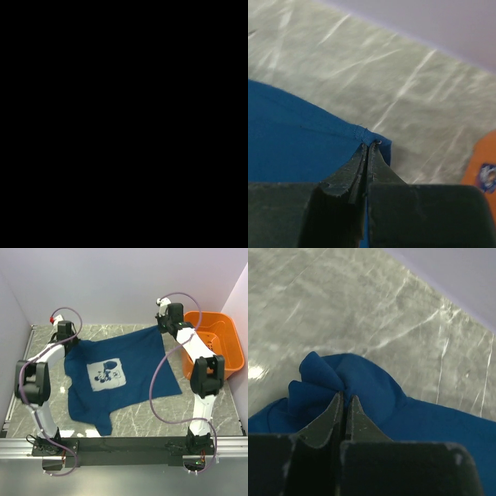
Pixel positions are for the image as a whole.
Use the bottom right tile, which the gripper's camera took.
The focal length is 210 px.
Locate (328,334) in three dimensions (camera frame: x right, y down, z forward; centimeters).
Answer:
(-5.2, -4.5, 25.1)

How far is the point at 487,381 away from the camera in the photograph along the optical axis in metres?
0.37

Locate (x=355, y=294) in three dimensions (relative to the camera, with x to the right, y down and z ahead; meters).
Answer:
(-0.021, -0.099, 0.270)

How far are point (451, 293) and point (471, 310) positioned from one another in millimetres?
49

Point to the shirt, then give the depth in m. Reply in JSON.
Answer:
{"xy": [347, 379], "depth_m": 0.164}

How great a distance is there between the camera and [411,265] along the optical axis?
0.30 m

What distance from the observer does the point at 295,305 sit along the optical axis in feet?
0.77

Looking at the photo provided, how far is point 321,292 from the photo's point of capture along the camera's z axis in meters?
0.25

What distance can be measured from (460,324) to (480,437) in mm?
178

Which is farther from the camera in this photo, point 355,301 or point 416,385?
point 416,385

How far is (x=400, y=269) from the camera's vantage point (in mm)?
302

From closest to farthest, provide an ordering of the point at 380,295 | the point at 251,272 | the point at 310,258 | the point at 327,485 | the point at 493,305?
the point at 327,485, the point at 251,272, the point at 310,258, the point at 380,295, the point at 493,305

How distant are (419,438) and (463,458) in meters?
0.26

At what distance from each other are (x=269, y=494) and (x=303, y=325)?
0.23m

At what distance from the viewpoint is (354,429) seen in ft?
0.28

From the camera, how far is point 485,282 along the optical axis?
0.29m

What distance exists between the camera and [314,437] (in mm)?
74

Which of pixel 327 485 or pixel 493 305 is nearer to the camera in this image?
pixel 327 485
